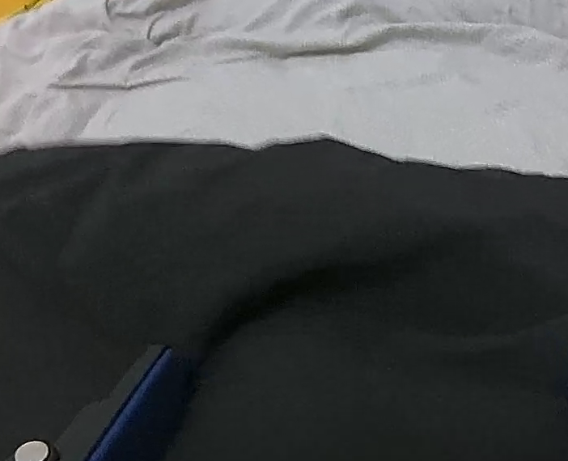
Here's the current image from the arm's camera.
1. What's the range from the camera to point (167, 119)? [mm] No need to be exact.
Looks like 500 mm.
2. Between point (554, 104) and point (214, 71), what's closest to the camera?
I'd say point (554, 104).
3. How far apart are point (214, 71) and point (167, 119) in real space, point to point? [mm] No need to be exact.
It comes to 96 mm.
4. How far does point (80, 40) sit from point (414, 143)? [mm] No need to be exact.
The distance is about 479 mm.
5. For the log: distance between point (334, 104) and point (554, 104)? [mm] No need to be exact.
Roughly 209 mm.
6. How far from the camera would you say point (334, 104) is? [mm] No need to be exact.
About 462 mm.
